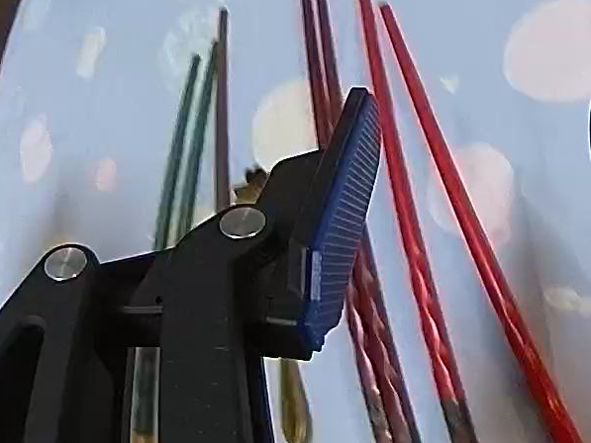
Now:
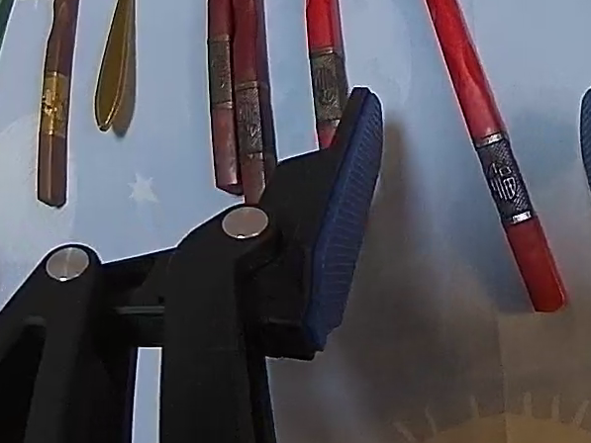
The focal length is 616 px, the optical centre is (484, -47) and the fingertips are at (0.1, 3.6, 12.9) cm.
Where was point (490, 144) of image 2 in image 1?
out of view
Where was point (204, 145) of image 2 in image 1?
out of view
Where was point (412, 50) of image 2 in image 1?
[513, 395]
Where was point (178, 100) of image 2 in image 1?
[347, 427]
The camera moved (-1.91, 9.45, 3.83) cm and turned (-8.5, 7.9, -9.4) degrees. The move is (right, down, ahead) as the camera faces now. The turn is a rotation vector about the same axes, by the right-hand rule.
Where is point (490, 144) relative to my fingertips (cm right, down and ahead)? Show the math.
Match in image 1: out of view, so can't triangulate
Depth by eye ~ 12.7 cm
Right of the camera ~ 0.1 cm
Down from the camera ~ 4.1 cm
From the fingertips = (right, down, depth) - fingertips = (0.1, 4.1, 12.7) - (0.1, 3.6, 12.9) = (0.0, 0.5, -0.2) cm
If I closed now, would that point be between the fingertips? yes
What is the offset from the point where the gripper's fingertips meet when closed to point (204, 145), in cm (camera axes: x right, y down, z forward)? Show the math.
Match in image 1: out of view, so can't triangulate
Depth by eye ~ 13.8 cm
Right of the camera ~ -7.0 cm
Down from the camera ~ 4.8 cm
From the fingertips = (right, down, depth) - fingertips = (-7.0, 4.8, 13.8) - (0.1, 3.6, 12.9) = (-7.1, 1.2, 0.9) cm
If I closed now, would that point be between the fingertips? no
